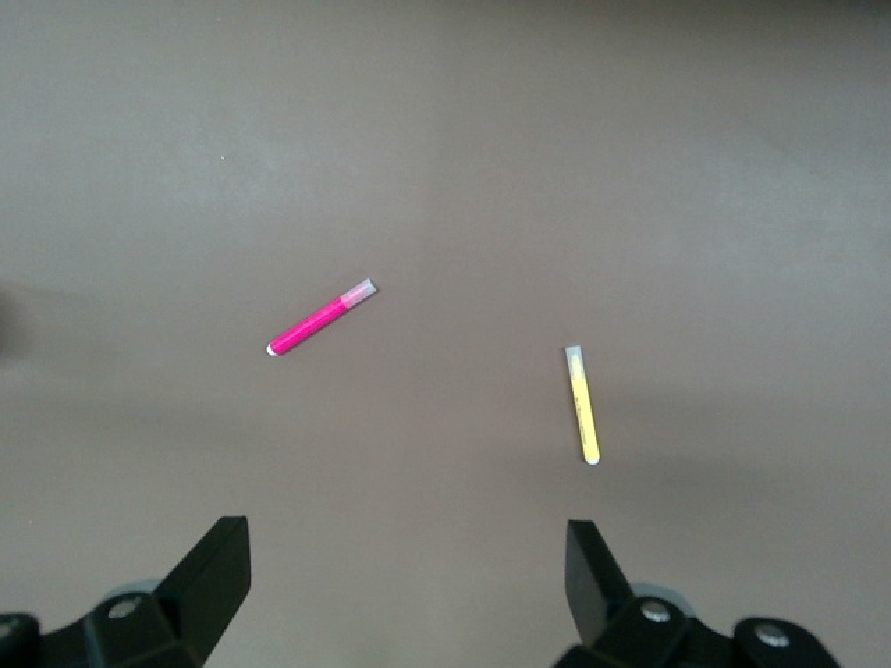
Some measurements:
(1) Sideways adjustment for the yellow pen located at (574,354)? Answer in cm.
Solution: 14.8 cm right
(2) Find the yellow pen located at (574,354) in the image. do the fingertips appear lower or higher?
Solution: Lower
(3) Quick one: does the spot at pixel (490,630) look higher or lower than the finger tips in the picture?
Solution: Lower
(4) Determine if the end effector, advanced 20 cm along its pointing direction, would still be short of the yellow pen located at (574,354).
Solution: Yes
